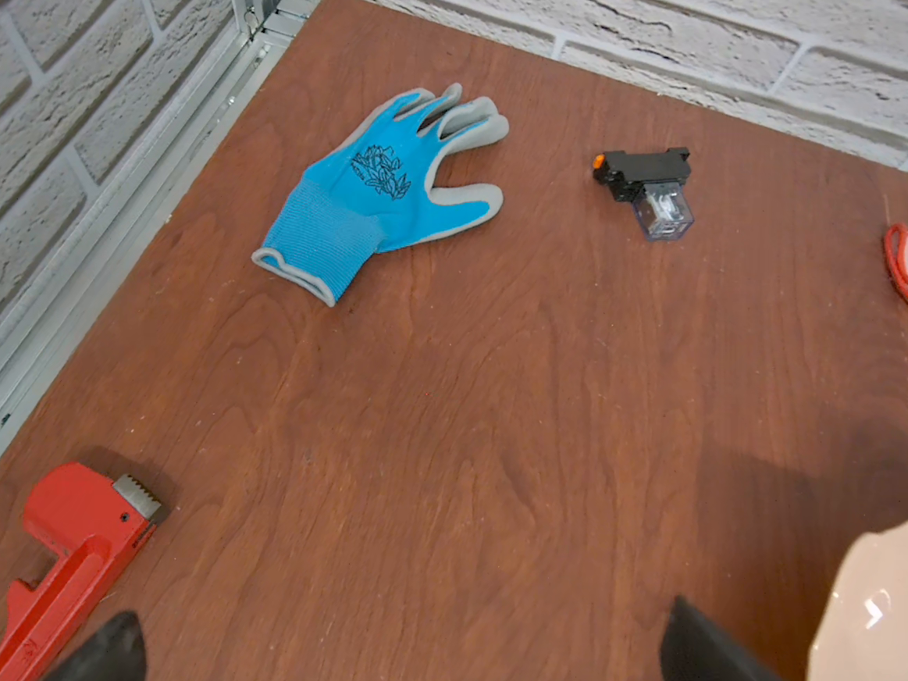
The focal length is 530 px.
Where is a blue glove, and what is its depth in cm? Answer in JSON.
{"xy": [364, 205], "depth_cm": 37.4}
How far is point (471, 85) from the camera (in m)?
0.464
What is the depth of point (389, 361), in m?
0.334
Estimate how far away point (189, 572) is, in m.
0.269
